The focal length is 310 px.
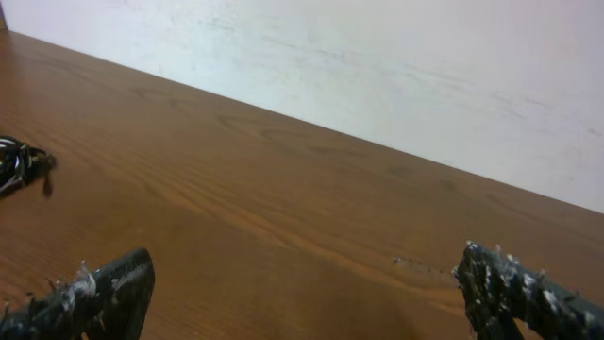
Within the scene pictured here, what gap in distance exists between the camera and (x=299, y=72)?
0.580 m

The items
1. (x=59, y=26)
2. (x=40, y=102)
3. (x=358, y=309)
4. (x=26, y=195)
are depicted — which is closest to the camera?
(x=358, y=309)

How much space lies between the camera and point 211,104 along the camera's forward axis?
610 millimetres

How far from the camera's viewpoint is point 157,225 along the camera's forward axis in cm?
32.4

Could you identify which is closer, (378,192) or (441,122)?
(378,192)

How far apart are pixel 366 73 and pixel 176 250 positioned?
1.388ft

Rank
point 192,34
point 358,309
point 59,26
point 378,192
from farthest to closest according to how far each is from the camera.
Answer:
point 59,26
point 192,34
point 378,192
point 358,309

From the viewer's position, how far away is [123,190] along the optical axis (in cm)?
35.9

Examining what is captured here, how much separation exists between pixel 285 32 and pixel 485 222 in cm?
45.4

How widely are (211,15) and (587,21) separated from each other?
598 millimetres

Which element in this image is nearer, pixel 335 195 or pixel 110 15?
pixel 335 195

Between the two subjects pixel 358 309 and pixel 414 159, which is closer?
pixel 358 309

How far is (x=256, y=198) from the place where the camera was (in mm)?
391

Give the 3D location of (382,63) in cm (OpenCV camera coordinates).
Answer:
(14.5, -18.1, 52.8)

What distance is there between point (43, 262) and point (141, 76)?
0.516 m

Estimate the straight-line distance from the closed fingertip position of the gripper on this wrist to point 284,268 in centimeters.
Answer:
22.1

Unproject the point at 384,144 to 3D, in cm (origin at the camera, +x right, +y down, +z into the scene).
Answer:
(16.5, -4.7, 59.0)

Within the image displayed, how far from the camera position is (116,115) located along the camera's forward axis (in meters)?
0.504

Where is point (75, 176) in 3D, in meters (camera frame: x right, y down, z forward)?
(-0.268, 0.009, 0.365)

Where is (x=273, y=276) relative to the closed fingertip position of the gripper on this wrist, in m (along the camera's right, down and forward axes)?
(-0.025, 0.069, 0.201)

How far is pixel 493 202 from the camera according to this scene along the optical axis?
0.490m

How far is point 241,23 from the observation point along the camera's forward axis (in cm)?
57.4

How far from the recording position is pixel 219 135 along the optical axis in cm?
51.2

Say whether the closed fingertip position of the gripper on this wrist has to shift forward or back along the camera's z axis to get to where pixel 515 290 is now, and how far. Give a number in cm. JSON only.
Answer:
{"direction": "back", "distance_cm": 2.4}

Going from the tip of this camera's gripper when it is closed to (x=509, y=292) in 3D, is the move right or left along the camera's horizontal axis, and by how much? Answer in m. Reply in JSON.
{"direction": "right", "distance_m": 0.051}

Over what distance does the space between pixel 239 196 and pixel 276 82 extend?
29.9 cm

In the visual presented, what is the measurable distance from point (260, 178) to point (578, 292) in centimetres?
40.6
